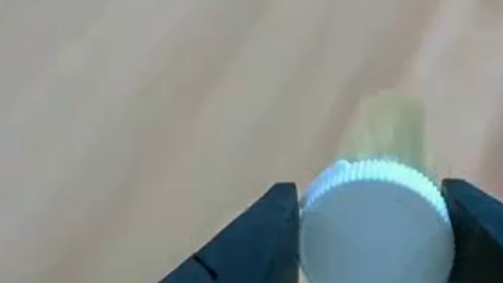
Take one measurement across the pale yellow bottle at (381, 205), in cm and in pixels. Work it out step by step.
Real size: about 2.2 cm
Edge pixels: (301, 205), (446, 205)
Size in the image = 446 - 301 = 145 px
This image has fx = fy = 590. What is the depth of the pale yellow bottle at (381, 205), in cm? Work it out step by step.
Distance = focal length * real size / size in the image = 590 * 2.2 / 145 = 9.0 cm
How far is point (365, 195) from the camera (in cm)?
8.9
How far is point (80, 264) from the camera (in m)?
0.200
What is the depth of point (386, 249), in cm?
9.0
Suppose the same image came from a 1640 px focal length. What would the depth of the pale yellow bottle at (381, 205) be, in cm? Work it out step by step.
Distance = focal length * real size / size in the image = 1640 * 2.2 / 145 = 24.9 cm
